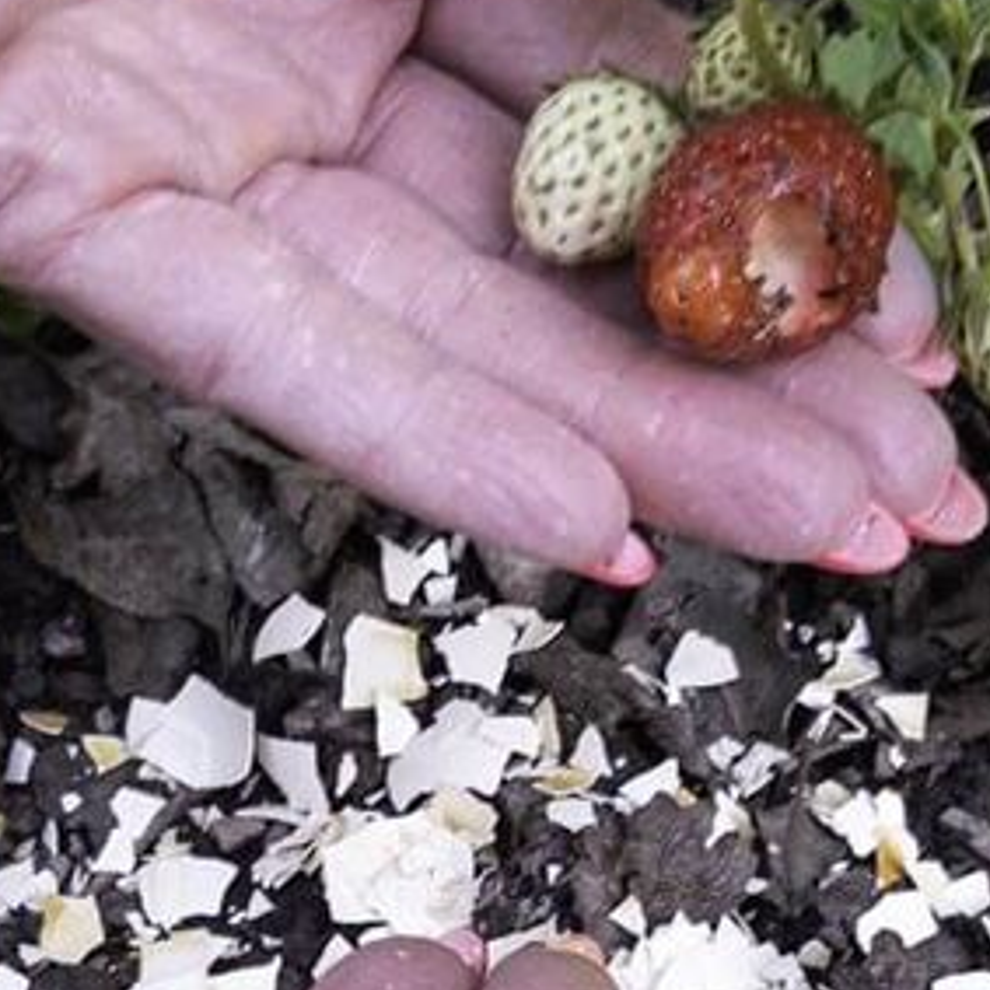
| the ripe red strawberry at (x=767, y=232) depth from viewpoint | 36.8 cm |
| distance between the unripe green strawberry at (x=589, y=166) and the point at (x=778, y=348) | 3.0 cm |
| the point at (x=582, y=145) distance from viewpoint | 38.5 cm |
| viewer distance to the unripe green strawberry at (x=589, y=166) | 38.4 cm |
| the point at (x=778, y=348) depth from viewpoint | 38.1 cm |
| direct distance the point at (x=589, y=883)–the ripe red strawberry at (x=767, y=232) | 8.6 cm |
